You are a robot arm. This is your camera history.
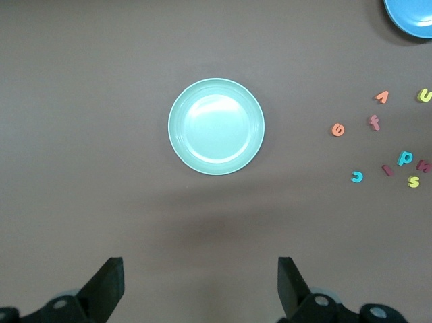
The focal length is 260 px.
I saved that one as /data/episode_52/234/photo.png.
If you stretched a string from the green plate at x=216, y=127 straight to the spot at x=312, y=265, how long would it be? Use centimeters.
38.5 centimeters
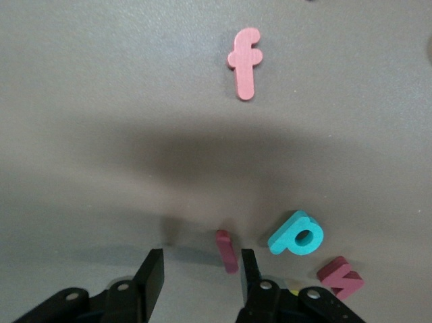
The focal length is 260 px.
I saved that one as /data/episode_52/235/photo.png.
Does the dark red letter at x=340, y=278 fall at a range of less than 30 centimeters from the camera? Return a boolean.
True
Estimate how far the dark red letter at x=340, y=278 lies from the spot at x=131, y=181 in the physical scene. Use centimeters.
14.5 centimeters
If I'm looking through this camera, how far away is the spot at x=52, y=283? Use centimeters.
16.4 centimeters
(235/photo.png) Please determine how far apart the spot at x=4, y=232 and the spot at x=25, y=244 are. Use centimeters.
1.3 centimeters
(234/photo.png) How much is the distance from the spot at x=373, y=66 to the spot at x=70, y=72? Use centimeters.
63.2 centimeters
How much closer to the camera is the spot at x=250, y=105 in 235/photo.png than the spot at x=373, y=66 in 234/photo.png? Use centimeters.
40.1 centimeters
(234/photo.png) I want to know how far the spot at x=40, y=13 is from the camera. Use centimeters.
52.5 centimeters
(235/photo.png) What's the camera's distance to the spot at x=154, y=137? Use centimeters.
14.2 centimeters
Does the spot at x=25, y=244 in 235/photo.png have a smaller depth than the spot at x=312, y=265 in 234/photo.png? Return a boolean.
True
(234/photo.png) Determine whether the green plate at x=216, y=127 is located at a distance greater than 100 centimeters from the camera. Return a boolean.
False
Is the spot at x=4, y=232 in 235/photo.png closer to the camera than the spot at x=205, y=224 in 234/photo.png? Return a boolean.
True
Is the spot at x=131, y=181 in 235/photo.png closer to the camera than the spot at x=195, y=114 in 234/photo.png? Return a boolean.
True
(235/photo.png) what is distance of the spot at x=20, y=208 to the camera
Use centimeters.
14.9 centimeters
